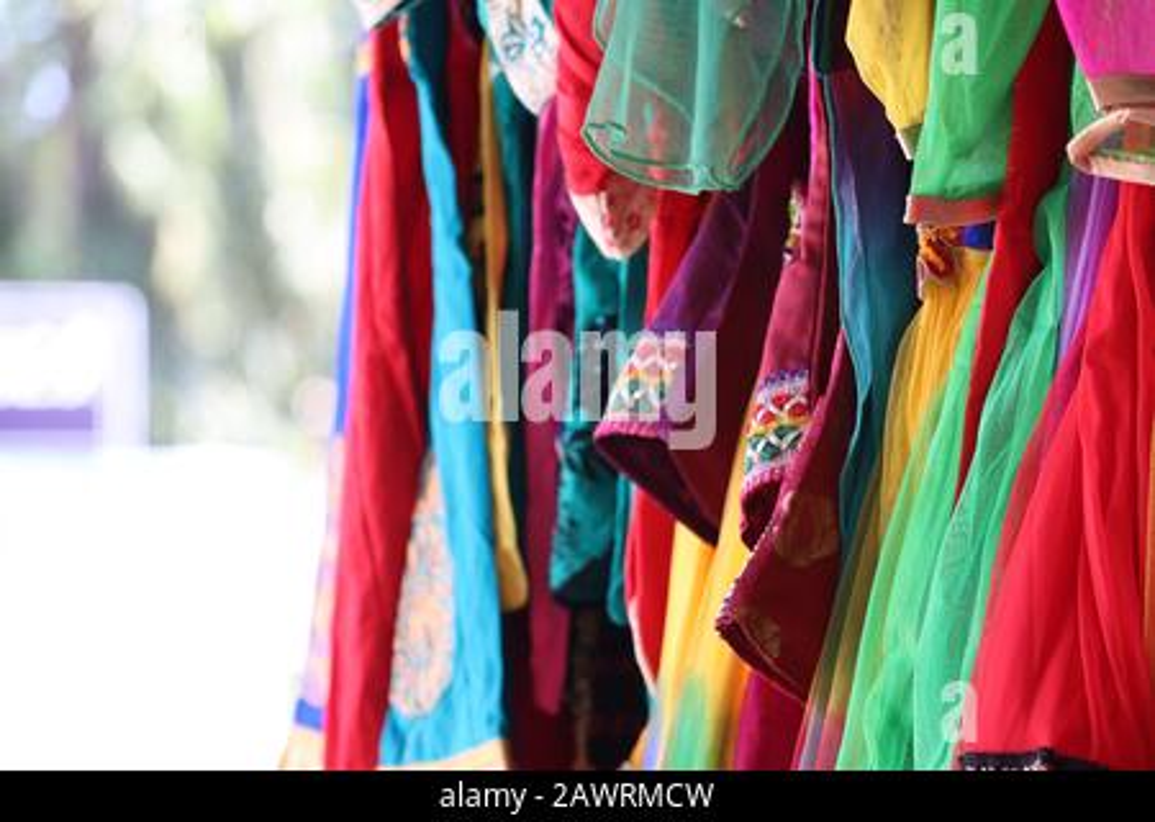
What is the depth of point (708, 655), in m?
5.20
